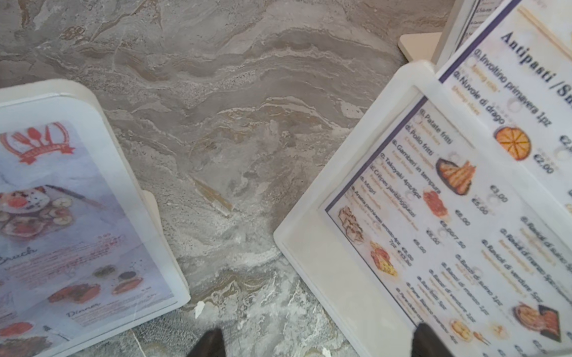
Which is closer to where the photo was taken from, the surface at x=463, y=223 or the surface at x=502, y=76? the surface at x=502, y=76
Please give distance of the surface at x=502, y=76 from the surface at x=326, y=270. approximately 7.6 inches
please estimate depth for the surface at x=326, y=270 approximately 11.3 inches
Please tell me whether the surface at x=571, y=47 or the surface at x=436, y=310 is farther from the camera. the surface at x=436, y=310
So is the surface at x=299, y=2 further from the camera than 11 inches, would you say? yes
